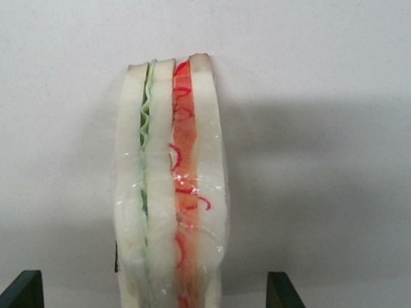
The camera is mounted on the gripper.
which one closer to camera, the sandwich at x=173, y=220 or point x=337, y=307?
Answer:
The sandwich at x=173, y=220
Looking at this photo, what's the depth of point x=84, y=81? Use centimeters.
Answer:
21.3 cm
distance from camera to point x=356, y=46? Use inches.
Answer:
8.4 in
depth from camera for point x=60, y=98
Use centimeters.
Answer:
21.5 cm
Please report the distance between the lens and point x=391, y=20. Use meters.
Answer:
0.209 m
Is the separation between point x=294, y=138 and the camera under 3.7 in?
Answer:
No
